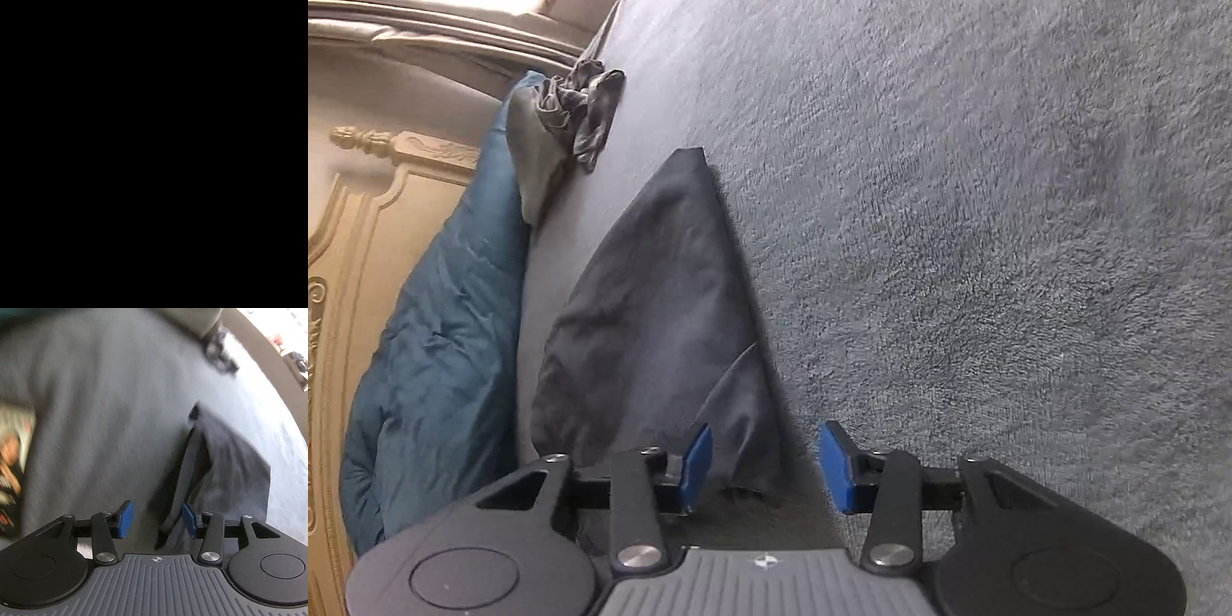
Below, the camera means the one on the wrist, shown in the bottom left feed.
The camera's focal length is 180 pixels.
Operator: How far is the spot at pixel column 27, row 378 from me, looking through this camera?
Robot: around 0.189 m
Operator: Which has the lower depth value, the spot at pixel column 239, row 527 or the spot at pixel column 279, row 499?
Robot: the spot at pixel column 239, row 527
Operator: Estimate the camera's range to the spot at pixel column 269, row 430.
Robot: around 0.496 m
